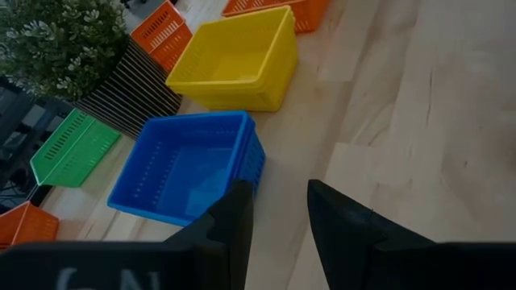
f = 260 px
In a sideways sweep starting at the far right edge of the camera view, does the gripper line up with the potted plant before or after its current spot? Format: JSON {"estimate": "after"}
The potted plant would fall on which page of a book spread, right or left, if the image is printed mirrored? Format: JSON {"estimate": "right"}
